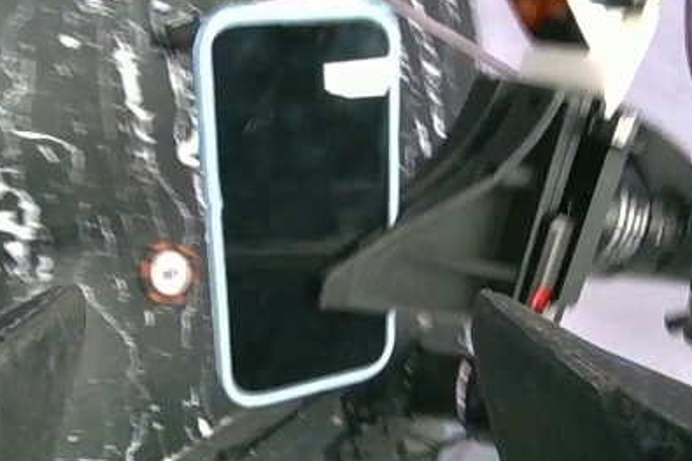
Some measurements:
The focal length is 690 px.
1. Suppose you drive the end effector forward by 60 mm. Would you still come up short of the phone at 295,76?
yes
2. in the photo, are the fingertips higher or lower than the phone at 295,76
lower
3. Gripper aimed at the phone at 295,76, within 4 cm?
yes
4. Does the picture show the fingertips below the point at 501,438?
no
